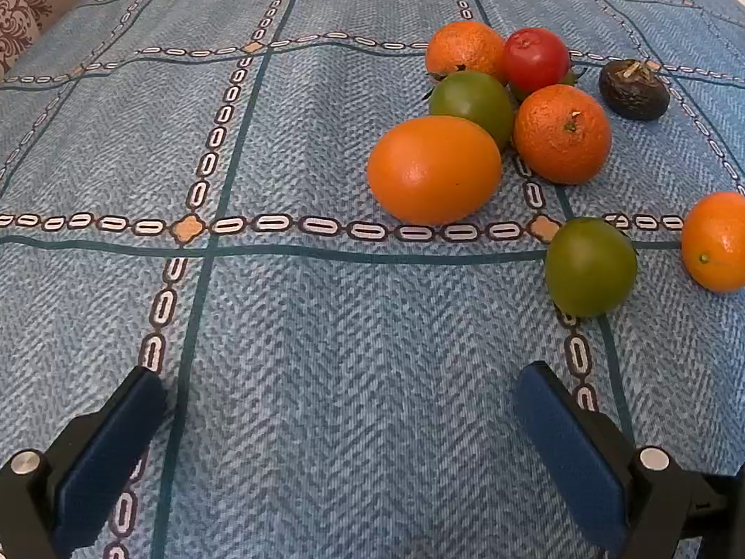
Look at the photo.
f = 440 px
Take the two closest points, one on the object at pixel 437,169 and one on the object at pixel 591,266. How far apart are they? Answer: 0.03 metres
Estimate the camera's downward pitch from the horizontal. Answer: 59°
